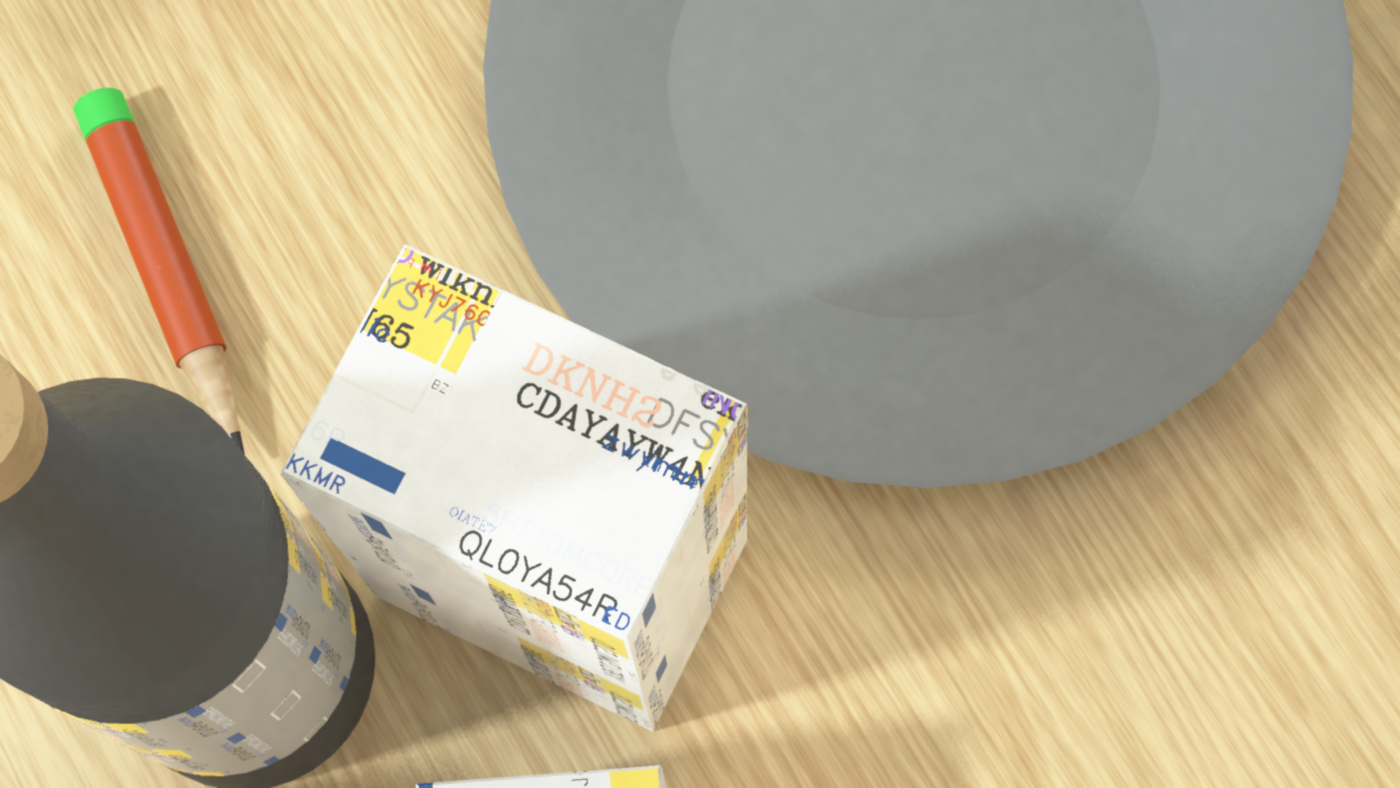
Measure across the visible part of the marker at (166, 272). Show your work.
True size ≈ 1.6 cm
Opposite edges: (142, 282), (191, 262)
Size in pixels = √((191 − 142)² + (282 − 262)²) = 53 px
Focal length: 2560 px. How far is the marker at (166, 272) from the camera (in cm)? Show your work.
Distance from the camera = focal length × true size ÷ size in pixels = 2560 × 1.6 ÷ 53 = 77.3 cm
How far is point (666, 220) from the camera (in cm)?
78.9
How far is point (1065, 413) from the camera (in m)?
0.763
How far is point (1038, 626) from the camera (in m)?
0.763
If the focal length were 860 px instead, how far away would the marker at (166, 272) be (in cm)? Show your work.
Distance from the camera = focal length × true size ÷ size in pixels = 860 × 1.6 ÷ 53 = 26.0 cm
